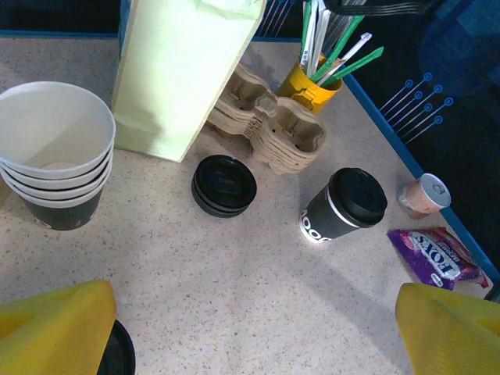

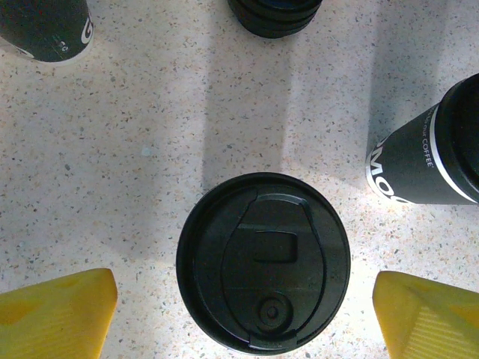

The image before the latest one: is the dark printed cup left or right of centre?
right
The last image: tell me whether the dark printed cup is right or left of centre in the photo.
left
